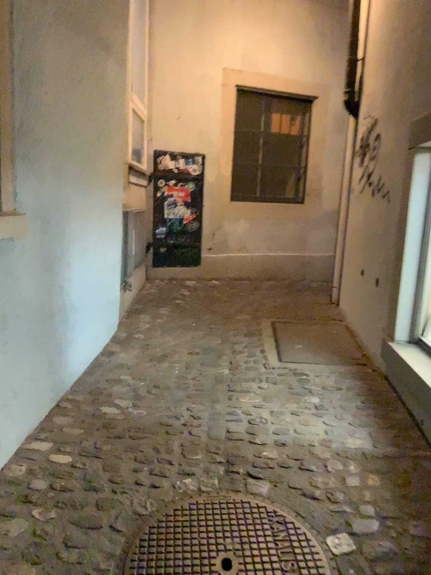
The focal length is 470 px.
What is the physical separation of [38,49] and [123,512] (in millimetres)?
1977

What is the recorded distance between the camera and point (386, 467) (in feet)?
6.86

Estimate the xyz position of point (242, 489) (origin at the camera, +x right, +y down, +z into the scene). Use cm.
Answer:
(11, 86, 196)

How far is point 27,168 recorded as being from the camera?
205cm

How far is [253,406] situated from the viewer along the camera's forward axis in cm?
265

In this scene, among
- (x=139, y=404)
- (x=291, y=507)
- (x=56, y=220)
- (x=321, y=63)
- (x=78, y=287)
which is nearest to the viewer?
(x=291, y=507)

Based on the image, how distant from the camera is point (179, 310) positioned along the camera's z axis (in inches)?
171

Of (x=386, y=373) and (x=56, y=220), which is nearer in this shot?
(x=56, y=220)

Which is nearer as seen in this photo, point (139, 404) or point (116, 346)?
point (139, 404)

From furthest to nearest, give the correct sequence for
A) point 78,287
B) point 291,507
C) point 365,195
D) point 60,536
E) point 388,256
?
1. point 365,195
2. point 388,256
3. point 78,287
4. point 291,507
5. point 60,536

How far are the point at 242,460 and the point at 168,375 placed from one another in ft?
3.13

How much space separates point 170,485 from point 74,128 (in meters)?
1.88

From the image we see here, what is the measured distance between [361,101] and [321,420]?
2.57 meters

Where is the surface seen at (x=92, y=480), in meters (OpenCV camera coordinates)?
(-0.50, 0.82, 1.95)

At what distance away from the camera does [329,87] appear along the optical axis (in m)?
4.50

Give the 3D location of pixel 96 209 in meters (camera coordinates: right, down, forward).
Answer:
(-0.75, -0.46, 3.01)

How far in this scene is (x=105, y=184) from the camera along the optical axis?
3.14 metres

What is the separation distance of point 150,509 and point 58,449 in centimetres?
55

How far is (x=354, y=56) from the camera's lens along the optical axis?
373 centimetres

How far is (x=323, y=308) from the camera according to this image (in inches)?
176

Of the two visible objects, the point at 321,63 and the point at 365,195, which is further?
the point at 321,63

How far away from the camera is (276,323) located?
13.2 feet

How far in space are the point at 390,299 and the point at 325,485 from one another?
52.8 inches
